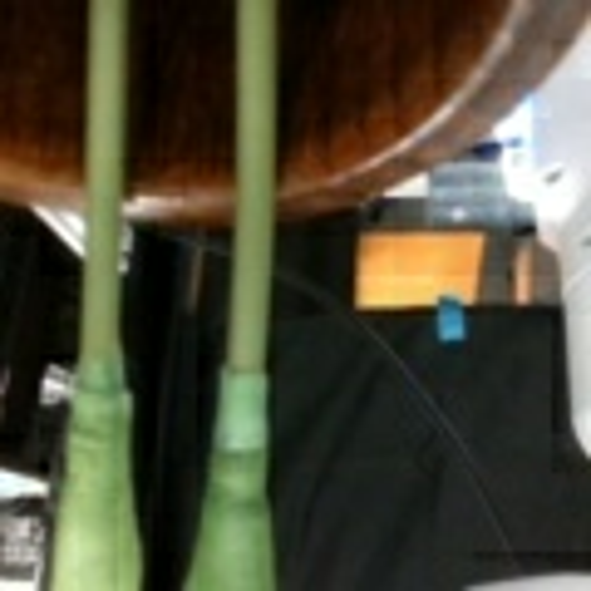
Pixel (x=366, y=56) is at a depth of 8 cm.
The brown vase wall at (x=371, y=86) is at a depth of 8 cm.
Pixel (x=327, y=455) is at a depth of 110 cm.
